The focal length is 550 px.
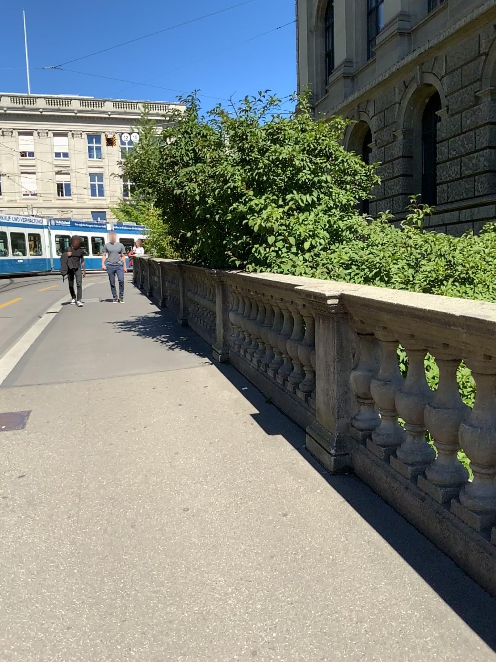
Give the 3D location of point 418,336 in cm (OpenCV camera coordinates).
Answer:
(76, 3, 246)

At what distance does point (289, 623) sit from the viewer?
77.3 inches

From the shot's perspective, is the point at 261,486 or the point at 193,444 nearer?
the point at 261,486

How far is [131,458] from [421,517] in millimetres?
1881

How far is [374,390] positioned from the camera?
2871mm

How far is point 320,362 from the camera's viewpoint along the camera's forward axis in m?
3.35

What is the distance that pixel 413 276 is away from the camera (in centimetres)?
472

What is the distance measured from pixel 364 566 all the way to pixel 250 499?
80cm

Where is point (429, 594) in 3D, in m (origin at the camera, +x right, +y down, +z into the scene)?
(0.68, 1.00, 2.08)

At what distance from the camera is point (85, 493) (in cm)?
307

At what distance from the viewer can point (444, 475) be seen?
243cm

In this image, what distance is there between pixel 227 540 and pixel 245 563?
207 millimetres

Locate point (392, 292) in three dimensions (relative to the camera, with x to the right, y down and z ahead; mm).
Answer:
(680, -174, 2609)

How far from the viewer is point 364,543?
95.7 inches

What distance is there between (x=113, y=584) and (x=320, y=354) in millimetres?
1722

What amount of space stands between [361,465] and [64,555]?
1.58 m

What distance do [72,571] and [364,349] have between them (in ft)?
6.14

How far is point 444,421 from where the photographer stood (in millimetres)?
2389

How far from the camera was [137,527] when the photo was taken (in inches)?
105
